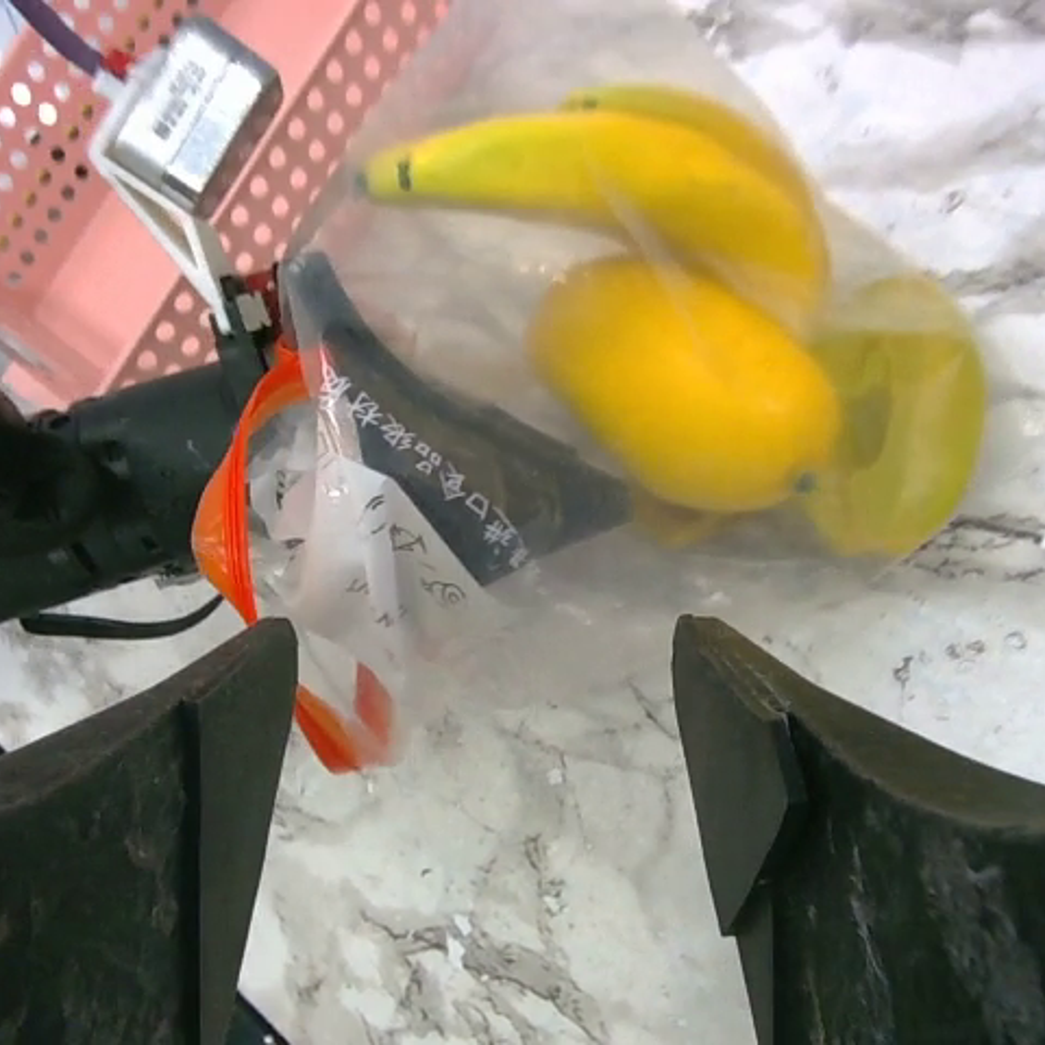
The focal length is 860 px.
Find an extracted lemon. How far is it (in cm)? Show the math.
Pixel: (719, 414)
Edge pixels: (612, 453), (755, 310)
Apparent size = √((755 - 612)² + (453 - 310)²) = 202 px
Real size ≈ 5.3 cm
Depth = focal length · real size / apparent size = 860 · 5.3 / 202 = 22.6 cm
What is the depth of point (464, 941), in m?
0.327
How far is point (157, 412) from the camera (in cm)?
23.6
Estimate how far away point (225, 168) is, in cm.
21.4
